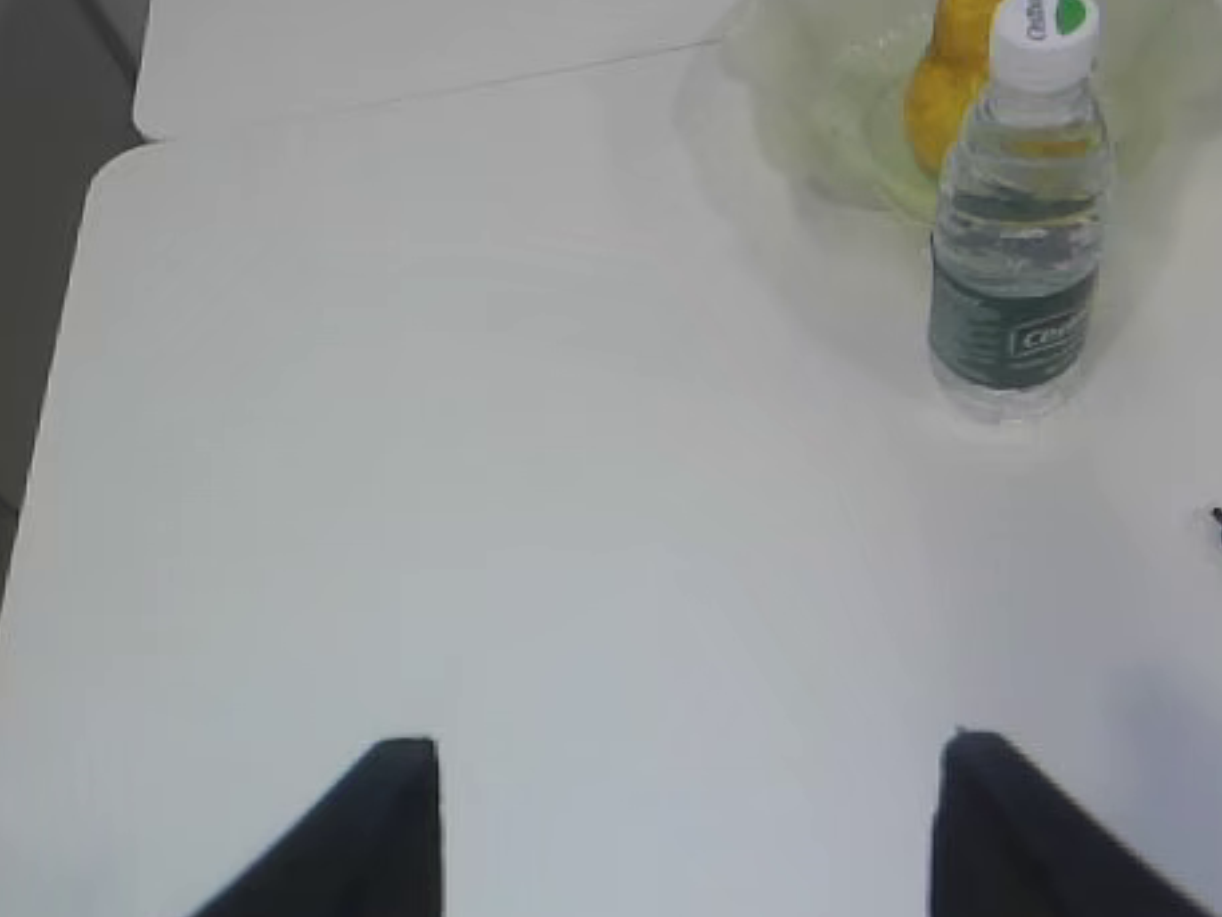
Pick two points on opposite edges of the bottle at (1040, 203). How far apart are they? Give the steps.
Physical size ≈ 5.4 cm
Opposite edges: (941, 189), (1103, 213)
Size in the image = √((1103 - 941)² + (213 - 189)²) = 164 px
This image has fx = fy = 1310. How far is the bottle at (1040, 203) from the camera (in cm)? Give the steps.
Distance from the camera = focal length × physical size / size in the image = 1310 × 5.4 / 164 = 43.1 cm
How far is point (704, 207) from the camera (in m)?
0.623
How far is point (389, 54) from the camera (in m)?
0.723
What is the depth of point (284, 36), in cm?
74.5
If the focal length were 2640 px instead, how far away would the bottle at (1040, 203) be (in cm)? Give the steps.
Distance from the camera = focal length × physical size / size in the image = 2640 × 5.4 / 164 = 86.9 cm
